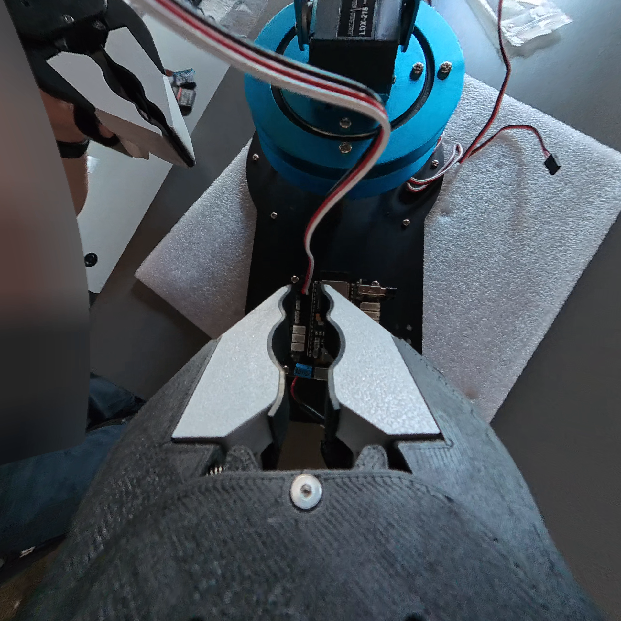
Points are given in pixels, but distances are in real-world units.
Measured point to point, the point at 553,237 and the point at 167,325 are 12.2 inches apart.
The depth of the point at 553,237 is 7.9 inches.
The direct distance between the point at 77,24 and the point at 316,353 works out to 11.1 inches.
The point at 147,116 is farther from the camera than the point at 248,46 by 5.9 inches.
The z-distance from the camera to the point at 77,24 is 7.2 inches.
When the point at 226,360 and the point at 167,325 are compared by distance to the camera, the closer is the point at 226,360.
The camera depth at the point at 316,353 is 6.2 inches.
